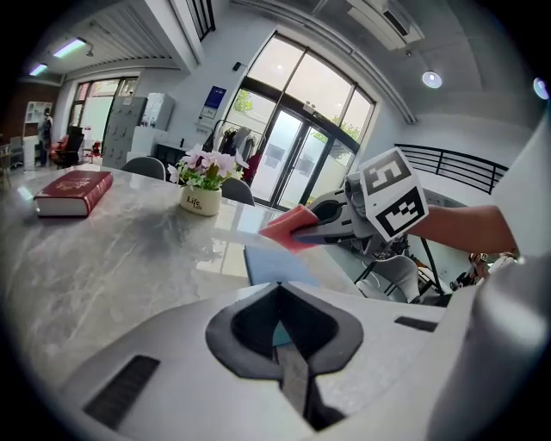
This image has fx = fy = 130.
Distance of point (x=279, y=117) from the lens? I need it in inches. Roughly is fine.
It's about 105 in away.
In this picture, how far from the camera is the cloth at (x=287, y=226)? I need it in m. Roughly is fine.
The depth is 0.21 m.
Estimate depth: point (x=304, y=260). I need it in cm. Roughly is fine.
The camera is 36 cm from point (x=304, y=260).
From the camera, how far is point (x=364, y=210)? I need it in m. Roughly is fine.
About 0.15 m.
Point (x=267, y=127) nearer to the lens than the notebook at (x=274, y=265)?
No
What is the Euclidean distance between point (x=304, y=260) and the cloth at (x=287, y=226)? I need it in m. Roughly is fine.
Straight line: 0.19 m.
